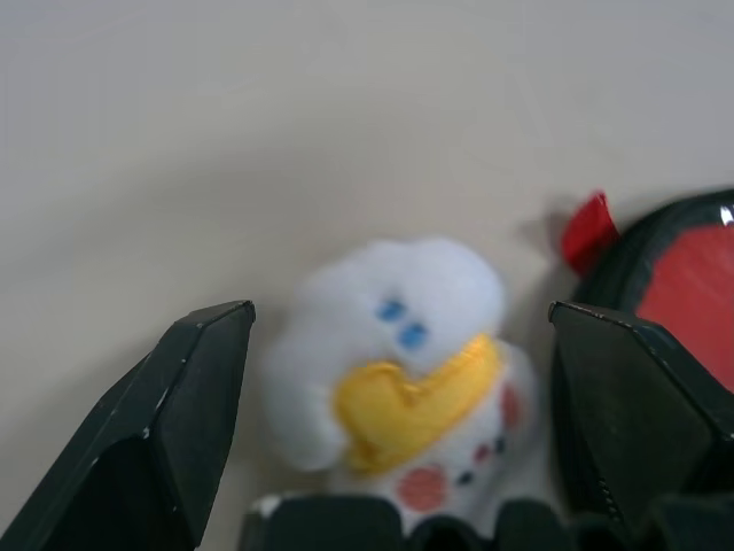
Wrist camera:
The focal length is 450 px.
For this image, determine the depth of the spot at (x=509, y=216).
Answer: 156 millimetres
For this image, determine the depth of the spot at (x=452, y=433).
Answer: 99 millimetres
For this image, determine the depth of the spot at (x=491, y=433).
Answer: 103 millimetres
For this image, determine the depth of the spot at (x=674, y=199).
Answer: 170 millimetres
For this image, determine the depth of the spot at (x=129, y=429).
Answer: 59 millimetres
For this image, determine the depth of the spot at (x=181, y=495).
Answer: 65 millimetres
